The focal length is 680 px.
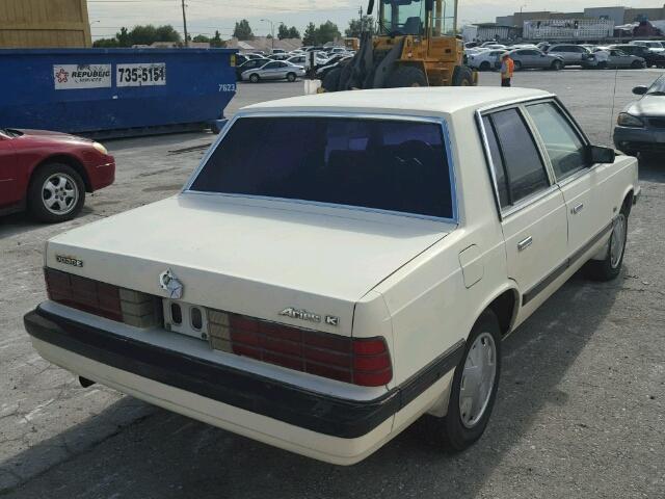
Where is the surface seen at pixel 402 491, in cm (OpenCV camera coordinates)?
(30, 105, 296)

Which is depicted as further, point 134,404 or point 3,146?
point 3,146

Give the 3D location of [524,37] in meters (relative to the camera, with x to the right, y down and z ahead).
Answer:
(21.18, -23.36, 75.50)

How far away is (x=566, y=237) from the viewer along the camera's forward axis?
13.4ft

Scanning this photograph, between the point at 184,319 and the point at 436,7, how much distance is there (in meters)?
15.7

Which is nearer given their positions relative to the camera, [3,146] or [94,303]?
[94,303]

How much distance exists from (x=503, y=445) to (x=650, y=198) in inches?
245

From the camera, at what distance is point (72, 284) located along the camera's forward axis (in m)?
3.13

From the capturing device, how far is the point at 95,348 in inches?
117

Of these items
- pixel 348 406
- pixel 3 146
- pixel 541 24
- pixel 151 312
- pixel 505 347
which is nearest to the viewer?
pixel 348 406

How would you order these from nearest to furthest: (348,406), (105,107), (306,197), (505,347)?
(348,406)
(306,197)
(505,347)
(105,107)

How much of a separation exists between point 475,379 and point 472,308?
1.48 feet

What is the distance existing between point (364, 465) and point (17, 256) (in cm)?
464

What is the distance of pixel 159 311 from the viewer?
291cm

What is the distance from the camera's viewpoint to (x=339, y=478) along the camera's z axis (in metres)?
3.07

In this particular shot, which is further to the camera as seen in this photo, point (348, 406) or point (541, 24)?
point (541, 24)

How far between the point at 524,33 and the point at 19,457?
8054 centimetres

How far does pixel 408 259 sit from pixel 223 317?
758 millimetres

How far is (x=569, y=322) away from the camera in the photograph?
476 cm

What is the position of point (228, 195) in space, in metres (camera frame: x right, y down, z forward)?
(-0.57, -0.29, 3.70)

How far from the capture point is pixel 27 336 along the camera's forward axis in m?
4.65

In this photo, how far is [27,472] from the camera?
10.4 feet

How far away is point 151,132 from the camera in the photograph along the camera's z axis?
15.0m
